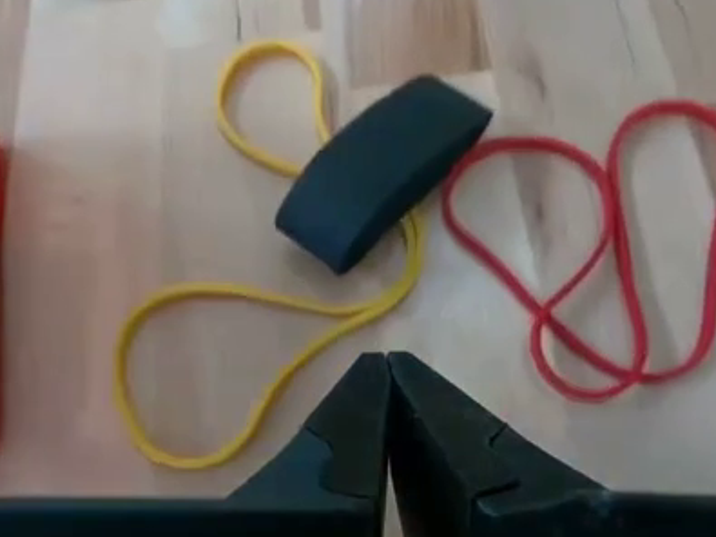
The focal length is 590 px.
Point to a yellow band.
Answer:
(229, 336)

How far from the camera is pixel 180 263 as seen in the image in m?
0.145

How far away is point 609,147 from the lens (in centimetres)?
14.6

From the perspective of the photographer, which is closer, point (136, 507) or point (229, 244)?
point (136, 507)

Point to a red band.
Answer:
(606, 247)

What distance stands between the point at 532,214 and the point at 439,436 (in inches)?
3.29

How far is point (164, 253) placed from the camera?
146mm

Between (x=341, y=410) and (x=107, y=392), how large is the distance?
80 mm

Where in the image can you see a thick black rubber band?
(383, 171)

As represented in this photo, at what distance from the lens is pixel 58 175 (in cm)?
15.6

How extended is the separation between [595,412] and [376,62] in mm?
104

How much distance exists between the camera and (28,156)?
159 mm

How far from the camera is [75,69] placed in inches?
6.63

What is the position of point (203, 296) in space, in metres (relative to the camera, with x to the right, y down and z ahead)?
(-0.038, 0.007, 0.142)

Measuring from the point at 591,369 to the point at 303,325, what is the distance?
65mm

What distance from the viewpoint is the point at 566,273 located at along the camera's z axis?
0.448 ft

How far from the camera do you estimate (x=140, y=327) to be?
0.140 meters

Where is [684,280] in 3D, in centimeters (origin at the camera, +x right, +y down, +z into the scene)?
(7.3, 0.3, 13.4)

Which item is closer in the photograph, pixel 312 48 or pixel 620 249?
pixel 620 249
